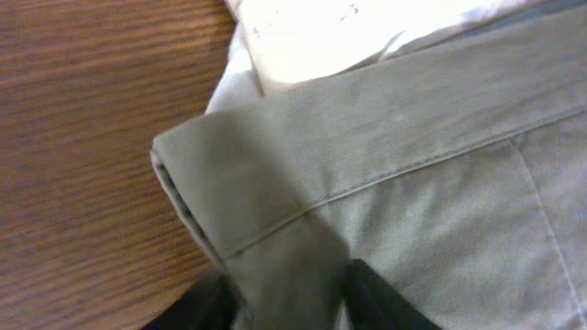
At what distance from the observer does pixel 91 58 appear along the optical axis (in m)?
0.097

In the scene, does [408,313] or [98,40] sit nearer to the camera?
[408,313]

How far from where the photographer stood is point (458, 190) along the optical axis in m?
0.096

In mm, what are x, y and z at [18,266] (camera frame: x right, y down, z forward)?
(-82, 31, 89)

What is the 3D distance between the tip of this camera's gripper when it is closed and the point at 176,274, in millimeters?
39

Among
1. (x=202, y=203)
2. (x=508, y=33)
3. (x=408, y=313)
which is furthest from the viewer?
(x=508, y=33)

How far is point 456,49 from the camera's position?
0.100 metres

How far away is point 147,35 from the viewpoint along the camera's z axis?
0.334 feet

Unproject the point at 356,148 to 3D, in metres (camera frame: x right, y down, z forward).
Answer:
(0.020, -0.005, 0.093)

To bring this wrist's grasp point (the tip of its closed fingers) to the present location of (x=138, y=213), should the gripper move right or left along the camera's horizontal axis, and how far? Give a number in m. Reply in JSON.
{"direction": "left", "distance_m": 0.050}

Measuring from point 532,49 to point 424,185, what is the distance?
0.214 ft

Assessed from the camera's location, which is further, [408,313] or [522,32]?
[522,32]

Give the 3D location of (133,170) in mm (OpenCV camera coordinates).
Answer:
(-53, 2, 99)

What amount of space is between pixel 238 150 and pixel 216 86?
33mm

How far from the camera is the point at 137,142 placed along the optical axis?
10.0 cm

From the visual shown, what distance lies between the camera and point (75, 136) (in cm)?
9.5

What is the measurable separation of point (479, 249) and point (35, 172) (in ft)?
0.466

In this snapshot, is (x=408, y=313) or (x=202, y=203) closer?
(x=408, y=313)

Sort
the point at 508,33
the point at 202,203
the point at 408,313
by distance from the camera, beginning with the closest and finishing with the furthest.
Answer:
1. the point at 408,313
2. the point at 202,203
3. the point at 508,33

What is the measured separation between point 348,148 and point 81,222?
8.8 centimetres

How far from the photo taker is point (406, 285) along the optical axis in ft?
0.303

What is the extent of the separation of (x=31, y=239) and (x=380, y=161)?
11.1 centimetres

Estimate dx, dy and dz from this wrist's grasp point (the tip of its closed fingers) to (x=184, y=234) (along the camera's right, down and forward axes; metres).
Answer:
(-0.036, -0.011, 0.007)

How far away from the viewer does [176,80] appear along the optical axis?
0.103m

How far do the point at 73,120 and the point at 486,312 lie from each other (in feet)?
0.477

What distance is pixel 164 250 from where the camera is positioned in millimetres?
100
